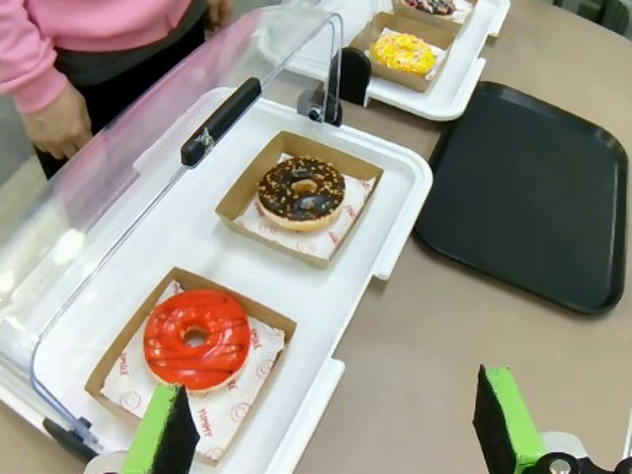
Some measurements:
**Question:** Please give distance of the spot at [181, 328] from the spot at [5, 61]. Answer in meters. Leave out the unit.
**Answer:** 0.405

**Question:** How far is the spot at [590, 235] located from the spot at [237, 276]? Answer in meters. Leave out the unit.
**Answer:** 0.424

**Question:** distance camera the spot at [522, 190]
Answer in meters. Leave out the unit.
**Answer:** 0.621

